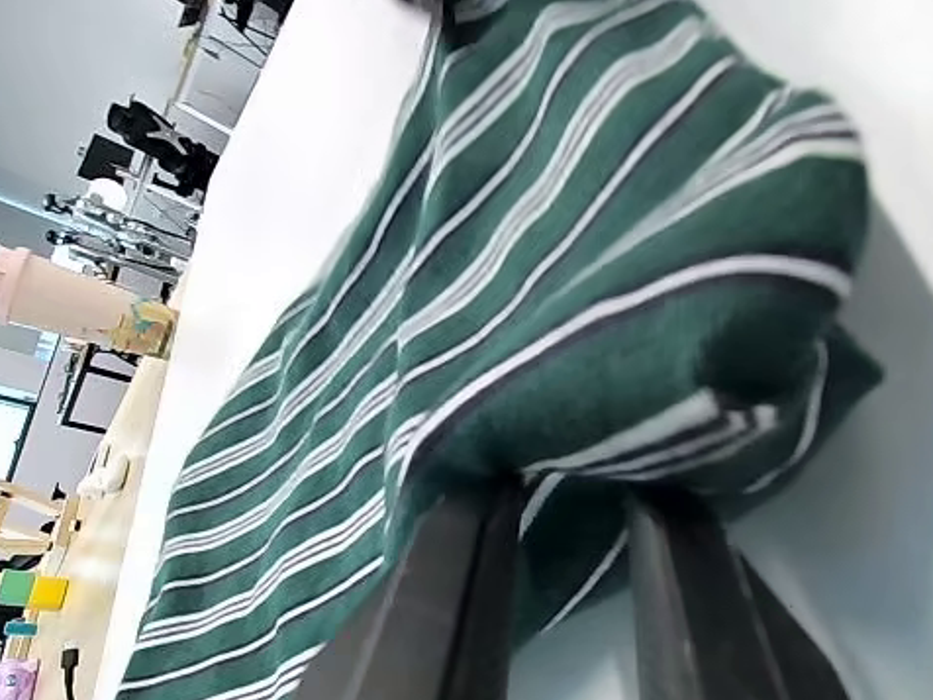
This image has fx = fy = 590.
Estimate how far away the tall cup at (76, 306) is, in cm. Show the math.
True span ≈ 7.6 cm
Edge pixels: (67, 336), (87, 277)
Span in pixels = √((87 − 67)² + (336 − 277)²) = 62 px
Distance from the camera = focal length × true span / span in pixels = 590 × 7.6 / 62 = 72.3 cm
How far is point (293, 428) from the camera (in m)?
0.247
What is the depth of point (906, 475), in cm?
8.4
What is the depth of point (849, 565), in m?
0.086
